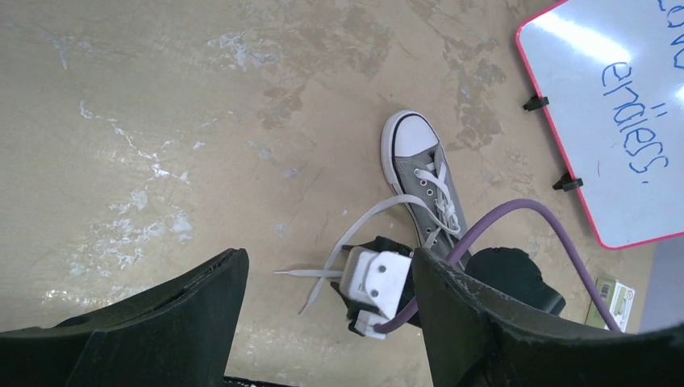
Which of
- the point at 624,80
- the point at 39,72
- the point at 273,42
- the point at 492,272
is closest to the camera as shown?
the point at 492,272

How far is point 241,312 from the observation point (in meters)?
0.402

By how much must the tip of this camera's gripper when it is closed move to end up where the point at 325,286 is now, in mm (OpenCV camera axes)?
(-20, 89, 293)

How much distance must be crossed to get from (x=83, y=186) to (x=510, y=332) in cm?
40.6

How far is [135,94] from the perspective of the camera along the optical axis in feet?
1.175

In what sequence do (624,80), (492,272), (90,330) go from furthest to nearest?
(624,80) → (492,272) → (90,330)

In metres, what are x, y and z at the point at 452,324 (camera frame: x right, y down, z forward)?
(0.029, 0.035, 0.095)

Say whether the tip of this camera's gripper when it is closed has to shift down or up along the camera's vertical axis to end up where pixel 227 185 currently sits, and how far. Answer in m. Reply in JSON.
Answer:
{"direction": "up", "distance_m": 0.038}

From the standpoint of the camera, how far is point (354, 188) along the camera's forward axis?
455 mm

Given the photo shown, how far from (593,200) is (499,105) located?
0.232m

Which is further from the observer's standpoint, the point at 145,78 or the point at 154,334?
the point at 145,78

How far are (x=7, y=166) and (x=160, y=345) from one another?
37.1 cm

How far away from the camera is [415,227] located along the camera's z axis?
48.8 cm

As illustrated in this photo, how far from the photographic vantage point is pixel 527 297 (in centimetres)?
24.4

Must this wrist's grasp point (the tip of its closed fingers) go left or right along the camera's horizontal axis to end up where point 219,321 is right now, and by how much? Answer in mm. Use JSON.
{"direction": "left", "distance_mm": 35}

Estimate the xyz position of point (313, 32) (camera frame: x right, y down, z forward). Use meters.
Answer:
(-0.042, -0.205, 0.431)

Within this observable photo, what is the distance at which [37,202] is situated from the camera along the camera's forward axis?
328mm

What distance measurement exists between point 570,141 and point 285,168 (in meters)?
0.464

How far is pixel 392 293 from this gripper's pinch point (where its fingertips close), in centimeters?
14.7

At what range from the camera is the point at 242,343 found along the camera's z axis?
1.319 ft

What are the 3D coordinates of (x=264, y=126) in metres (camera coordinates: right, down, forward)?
(-0.098, -0.083, 0.409)

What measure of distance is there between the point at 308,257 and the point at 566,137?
18.07 inches

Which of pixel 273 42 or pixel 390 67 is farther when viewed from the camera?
pixel 390 67

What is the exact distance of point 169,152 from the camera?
371 millimetres

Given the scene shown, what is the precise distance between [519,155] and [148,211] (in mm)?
540

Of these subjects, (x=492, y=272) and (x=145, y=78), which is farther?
(x=145, y=78)

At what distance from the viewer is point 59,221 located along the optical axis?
33.5 cm
